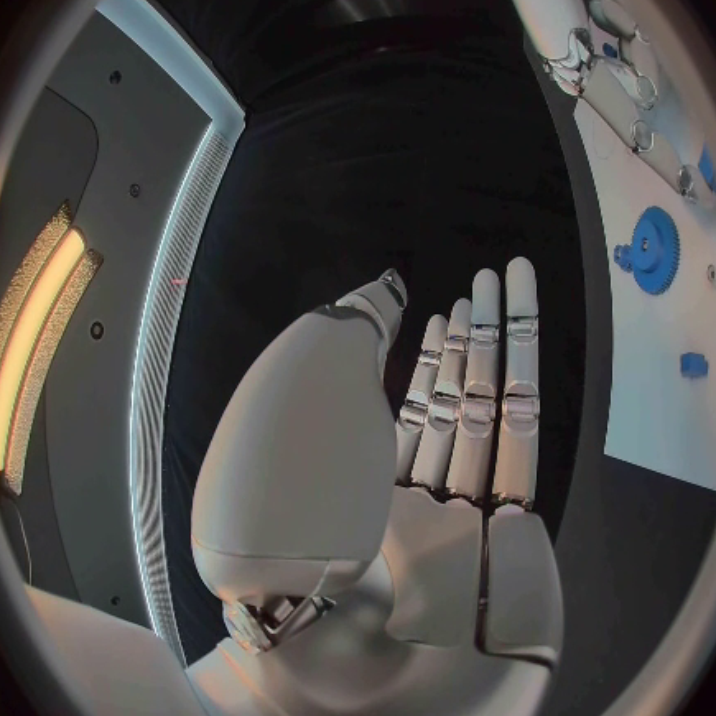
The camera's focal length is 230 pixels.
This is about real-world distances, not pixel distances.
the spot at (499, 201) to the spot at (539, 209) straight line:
12.4 cm
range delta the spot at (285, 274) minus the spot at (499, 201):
21.9 cm
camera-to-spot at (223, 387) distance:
78.5 cm
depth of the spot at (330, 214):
70.5 cm
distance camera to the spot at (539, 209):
46.6 cm
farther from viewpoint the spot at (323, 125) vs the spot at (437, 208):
the spot at (323, 125)
